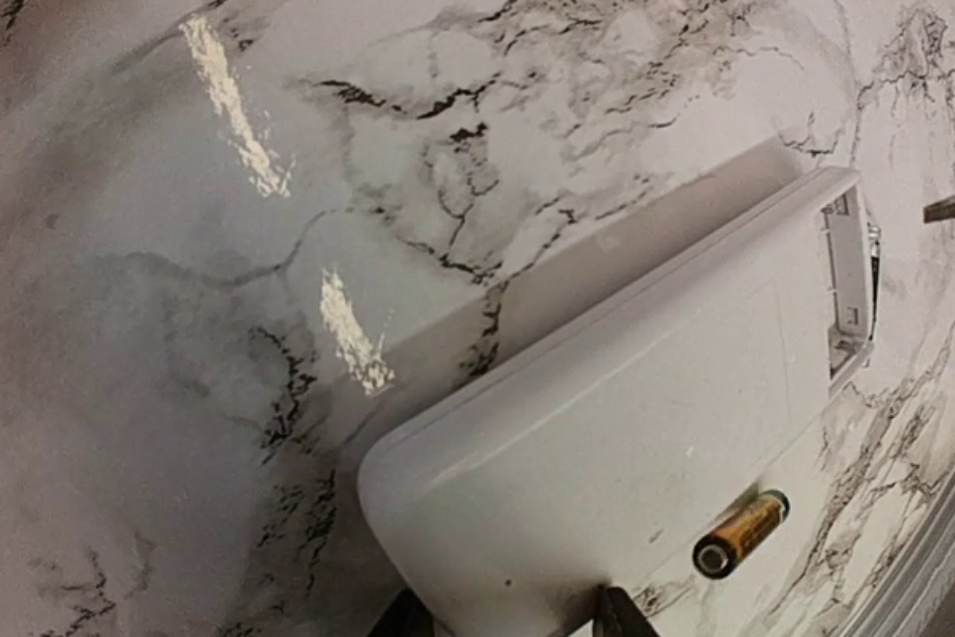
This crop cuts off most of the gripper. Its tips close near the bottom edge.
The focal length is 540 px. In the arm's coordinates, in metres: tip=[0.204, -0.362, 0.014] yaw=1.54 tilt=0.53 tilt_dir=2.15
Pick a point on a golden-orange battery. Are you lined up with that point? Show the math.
Golden-orange battery: at (717, 553)
Spot straight below the gripper: (512, 613)
Error right in the picture: about 0.045 m
Error up in the picture: about 0.003 m
Picture right, in the arm's axes = (cos(yaw), sin(yaw)) = (cos(1.54), sin(1.54)) = (0.031, 1.000)
Picture up, in the arm's axes = (-sin(yaw), cos(yaw)) = (-1.000, 0.031)
Move = error right * picture right + error up * picture up = 0.045 * (0.031, 1.000) + 0.003 * (-1.000, 0.031) = (-0.002, 0.045) m
Goal = tip + move = (0.204, -0.362) + (-0.002, 0.045) = (0.202, -0.317) m
Distance to move = sqrt((-0.002)^2 + 0.045^2) = 0.045 m
Lined up (within 0.02 m)? 0.045 >= 0.02, so no
